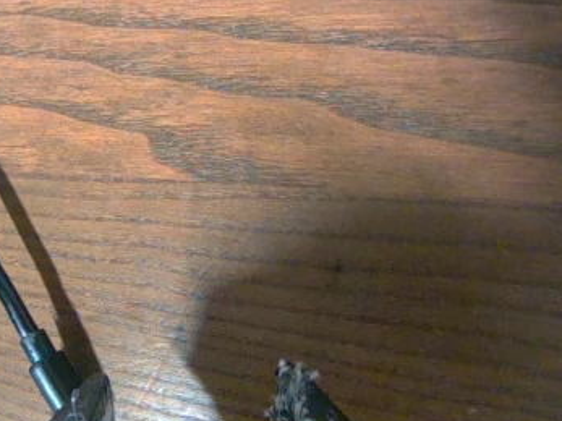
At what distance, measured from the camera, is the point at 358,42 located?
0.12m

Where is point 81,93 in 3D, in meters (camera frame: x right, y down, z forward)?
(-0.054, -0.032, 0.137)

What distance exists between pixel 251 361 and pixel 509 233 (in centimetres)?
5.8

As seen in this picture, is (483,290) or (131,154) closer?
(483,290)

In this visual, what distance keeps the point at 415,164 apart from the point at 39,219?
94 mm

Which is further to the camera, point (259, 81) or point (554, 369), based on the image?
point (259, 81)

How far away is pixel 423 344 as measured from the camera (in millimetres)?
110

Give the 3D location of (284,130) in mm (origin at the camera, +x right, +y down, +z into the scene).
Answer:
(0, -18, 124)

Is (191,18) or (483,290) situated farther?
(191,18)

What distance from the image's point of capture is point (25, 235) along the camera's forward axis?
133mm

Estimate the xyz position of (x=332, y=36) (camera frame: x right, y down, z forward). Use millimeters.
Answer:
(11, -39, 125)

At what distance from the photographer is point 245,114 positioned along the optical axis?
4.98 inches

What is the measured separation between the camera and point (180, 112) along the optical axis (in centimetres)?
13.0

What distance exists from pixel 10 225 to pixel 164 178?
0.05 metres

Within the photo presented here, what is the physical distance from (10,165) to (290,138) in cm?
7.9

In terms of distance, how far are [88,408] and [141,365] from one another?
0.155ft

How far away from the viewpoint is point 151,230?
12.6cm

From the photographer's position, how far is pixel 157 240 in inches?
4.94

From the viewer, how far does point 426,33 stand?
12.1 cm

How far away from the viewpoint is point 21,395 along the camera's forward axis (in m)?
0.12

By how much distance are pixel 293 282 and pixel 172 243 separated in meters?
0.03
